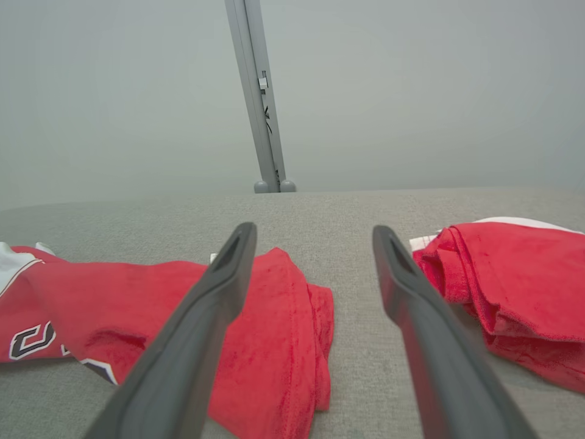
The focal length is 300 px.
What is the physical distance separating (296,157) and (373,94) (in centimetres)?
22.8

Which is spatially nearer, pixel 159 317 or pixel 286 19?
pixel 159 317

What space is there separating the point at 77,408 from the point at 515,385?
302 mm

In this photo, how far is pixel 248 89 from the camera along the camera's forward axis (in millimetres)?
655

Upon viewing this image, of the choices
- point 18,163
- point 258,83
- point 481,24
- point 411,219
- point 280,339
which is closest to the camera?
point 280,339

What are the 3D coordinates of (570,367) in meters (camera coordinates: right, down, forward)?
(0.172, 0.092, 0.164)

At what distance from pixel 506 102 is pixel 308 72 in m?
0.406

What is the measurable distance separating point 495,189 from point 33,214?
0.742 metres

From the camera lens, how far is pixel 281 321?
0.217 metres

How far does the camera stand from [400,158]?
2.190 feet

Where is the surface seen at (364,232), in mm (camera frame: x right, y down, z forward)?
(82, 15, 333)

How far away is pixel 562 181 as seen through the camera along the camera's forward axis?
61.1cm

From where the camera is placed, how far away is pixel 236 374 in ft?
0.633

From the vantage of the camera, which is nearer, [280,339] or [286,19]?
[280,339]

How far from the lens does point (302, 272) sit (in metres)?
0.291

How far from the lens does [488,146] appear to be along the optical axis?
60.7 cm

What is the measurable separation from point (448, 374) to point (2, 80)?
1.103m

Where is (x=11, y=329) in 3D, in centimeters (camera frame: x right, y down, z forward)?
(-22.3, 8.7, 24.4)

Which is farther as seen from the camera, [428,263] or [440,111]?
[440,111]

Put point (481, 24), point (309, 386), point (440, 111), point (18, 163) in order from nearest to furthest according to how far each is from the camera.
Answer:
point (309, 386) < point (481, 24) < point (440, 111) < point (18, 163)

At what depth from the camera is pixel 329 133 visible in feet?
2.200

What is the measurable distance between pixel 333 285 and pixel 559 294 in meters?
0.166

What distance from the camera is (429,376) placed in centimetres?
6.1
